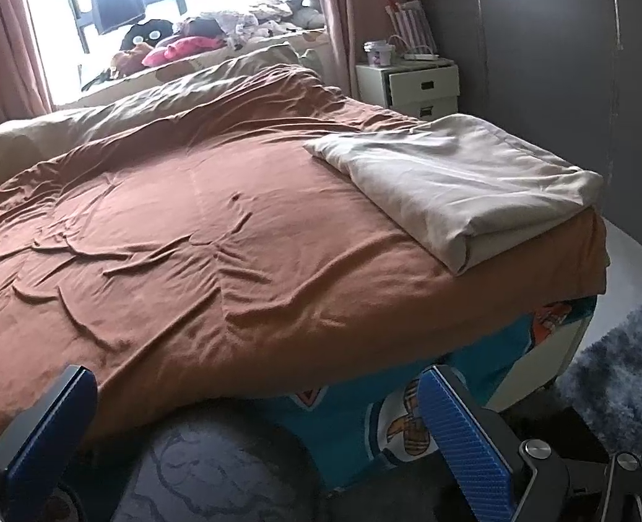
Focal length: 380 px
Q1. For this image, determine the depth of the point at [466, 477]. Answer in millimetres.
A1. Roughly 91 millimetres from the viewpoint.

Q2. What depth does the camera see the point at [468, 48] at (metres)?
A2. Its depth is about 1.639 metres.

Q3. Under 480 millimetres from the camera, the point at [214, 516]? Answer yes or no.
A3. yes

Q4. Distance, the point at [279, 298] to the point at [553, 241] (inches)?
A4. I get 13.9 inches.

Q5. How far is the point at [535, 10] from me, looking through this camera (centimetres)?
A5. About 117.8 centimetres.

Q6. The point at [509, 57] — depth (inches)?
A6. 56.6 inches or so.

